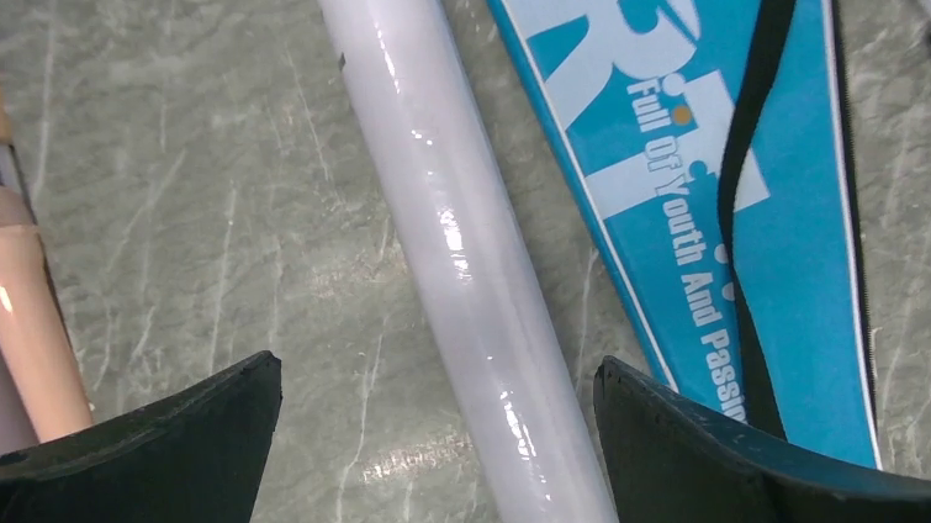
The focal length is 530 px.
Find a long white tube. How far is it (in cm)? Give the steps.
Pixel: (392, 40)
Edge pixels: (426, 313), (534, 275)
Apparent span = √((534 - 426)² + (313 - 275)²) = 114 px
Physical span ≈ 6.3 cm
Distance from the camera = focal length · physical span / apparent span = 530 · 6.3 / 114 = 29.3 cm
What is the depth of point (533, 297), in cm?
29.4
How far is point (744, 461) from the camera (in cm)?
7.6
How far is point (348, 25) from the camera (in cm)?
27.4
